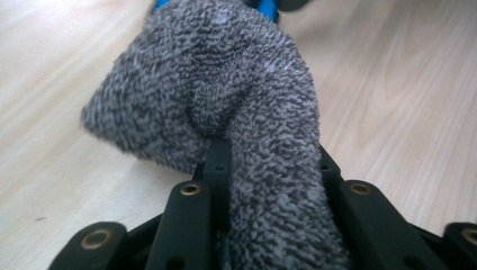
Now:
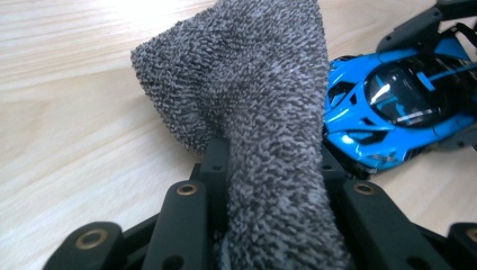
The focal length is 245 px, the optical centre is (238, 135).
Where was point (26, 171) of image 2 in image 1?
out of view
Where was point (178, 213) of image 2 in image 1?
on the gripper
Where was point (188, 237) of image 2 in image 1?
on the gripper
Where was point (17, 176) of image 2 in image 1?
out of view
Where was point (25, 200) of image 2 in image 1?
out of view
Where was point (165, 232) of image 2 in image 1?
on the gripper
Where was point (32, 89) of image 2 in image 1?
out of view
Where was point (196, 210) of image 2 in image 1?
on the gripper
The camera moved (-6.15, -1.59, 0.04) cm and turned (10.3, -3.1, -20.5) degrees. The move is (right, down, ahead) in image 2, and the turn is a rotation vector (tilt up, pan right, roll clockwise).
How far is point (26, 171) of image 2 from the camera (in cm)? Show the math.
Same point in image 1: out of view, so can't triangulate
Estimated depth ≈ 10.0 cm
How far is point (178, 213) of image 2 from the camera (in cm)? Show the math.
Same point in image 1: it moves with the camera, so can't triangulate
Estimated depth ≈ 6.2 cm
